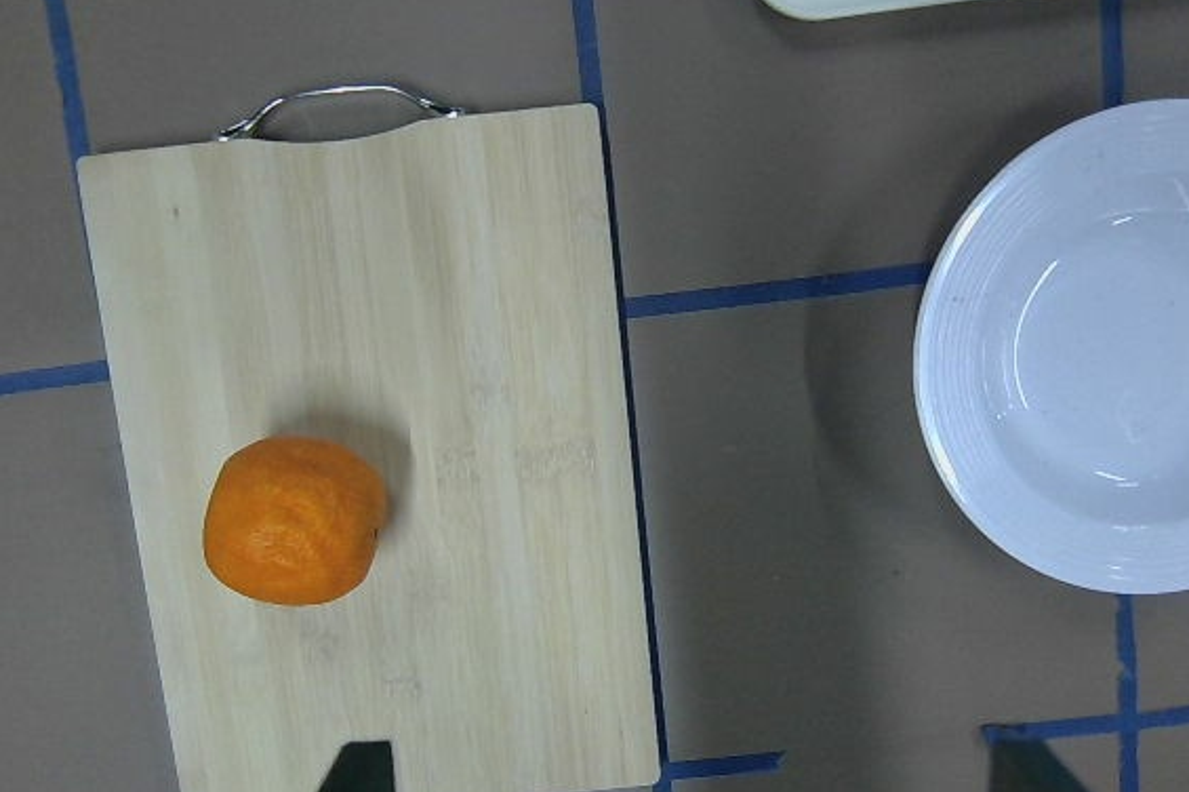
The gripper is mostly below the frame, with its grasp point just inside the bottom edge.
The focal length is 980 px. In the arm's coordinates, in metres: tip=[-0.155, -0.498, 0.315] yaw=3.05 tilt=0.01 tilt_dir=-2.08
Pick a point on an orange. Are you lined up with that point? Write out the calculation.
Orange: pixel (293, 519)
Spot straight below the gripper: (634, 469)
Error right in the picture ≈ -0.143 m
Error up in the picture ≈ -0.008 m
Picture right, in the arm's axes = (cos(yaw), sin(yaw)) = (cos(3.05), sin(3.05)) = (-0.996, 0.091)
Picture up, in the arm's axes = (-sin(yaw), cos(yaw)) = (-0.091, -0.996)
Move = error right × picture right + error up × picture up = -0.143 × (-0.996, 0.091) + (-0.008) × (-0.091, -0.996) = (0.143, -0.005) m
Goal = tip + move = (-0.155, -0.498) + (0.143, -0.005) = (-0.012, -0.503) m
Length of the move = √(0.143² + (-0.005)²) = 0.143 m
Lined up (within 0.02 m)? 0.143 ≥ 0.02, so no
